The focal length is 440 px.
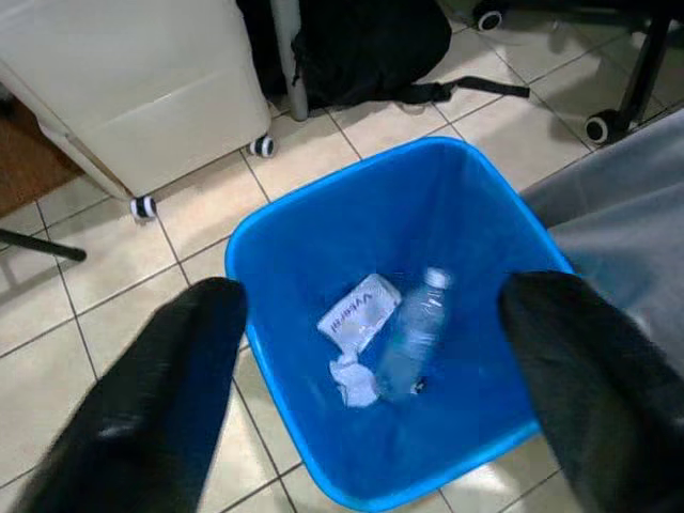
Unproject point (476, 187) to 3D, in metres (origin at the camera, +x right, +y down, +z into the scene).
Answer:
(0.130, -0.069, 0.429)

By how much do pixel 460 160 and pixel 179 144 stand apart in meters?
0.49

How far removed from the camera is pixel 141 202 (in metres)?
0.77

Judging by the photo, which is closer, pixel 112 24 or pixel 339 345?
pixel 112 24

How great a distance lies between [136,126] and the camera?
635mm

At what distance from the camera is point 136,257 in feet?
2.54

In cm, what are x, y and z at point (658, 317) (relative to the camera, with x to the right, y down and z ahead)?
(22.8, 4.4, 31.2)

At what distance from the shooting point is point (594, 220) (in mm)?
357

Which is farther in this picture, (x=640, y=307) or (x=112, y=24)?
(x=112, y=24)

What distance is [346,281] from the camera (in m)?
0.62

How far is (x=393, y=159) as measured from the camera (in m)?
0.42

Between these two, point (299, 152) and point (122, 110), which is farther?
point (299, 152)

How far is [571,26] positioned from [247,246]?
0.92m

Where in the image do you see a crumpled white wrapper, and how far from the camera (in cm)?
[358, 316], 65.5 cm

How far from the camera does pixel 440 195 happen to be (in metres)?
0.47

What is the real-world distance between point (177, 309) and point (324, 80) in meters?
0.76

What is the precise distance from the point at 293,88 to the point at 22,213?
56.2cm

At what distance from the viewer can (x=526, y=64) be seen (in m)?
0.90

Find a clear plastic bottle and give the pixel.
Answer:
(408, 333)
